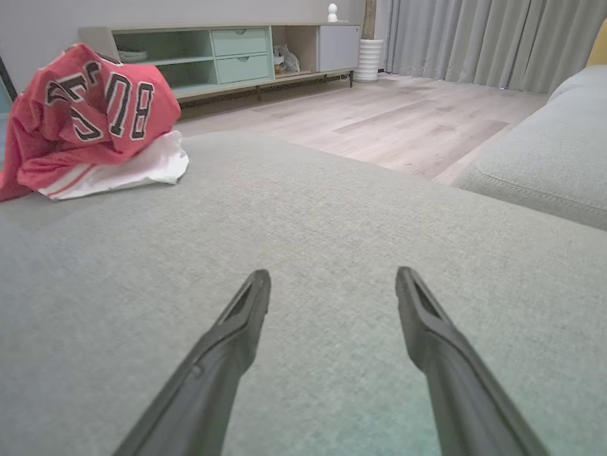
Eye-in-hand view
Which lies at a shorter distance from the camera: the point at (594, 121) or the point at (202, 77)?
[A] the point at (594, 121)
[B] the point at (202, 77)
A
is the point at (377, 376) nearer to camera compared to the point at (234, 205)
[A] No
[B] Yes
B
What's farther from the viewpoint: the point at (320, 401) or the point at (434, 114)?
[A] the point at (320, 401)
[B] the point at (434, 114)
B
